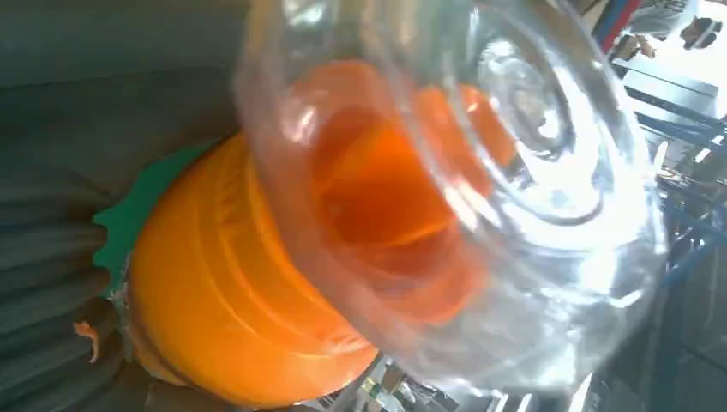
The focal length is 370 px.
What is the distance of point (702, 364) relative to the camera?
2.350 meters

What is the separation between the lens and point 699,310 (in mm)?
2610

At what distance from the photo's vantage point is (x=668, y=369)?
2.403m

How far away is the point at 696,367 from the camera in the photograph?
2.345 meters

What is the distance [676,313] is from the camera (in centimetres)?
265.6
